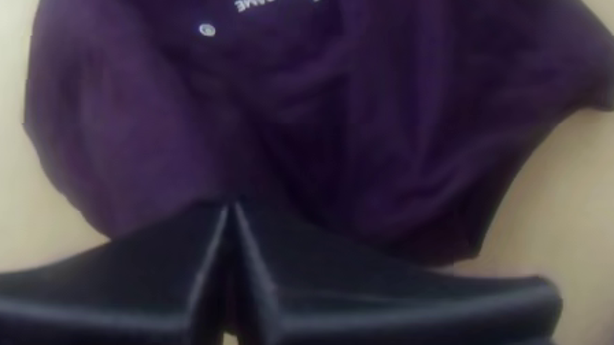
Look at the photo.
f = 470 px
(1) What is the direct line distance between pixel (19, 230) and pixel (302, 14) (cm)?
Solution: 21.3 cm.
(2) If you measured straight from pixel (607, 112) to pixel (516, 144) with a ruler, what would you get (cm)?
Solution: 14.5 cm.
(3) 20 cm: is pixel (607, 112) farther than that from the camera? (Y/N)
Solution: Y.
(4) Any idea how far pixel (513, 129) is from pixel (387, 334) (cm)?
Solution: 24.8 cm.
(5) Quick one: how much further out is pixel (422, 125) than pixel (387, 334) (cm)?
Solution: 19.5 cm.
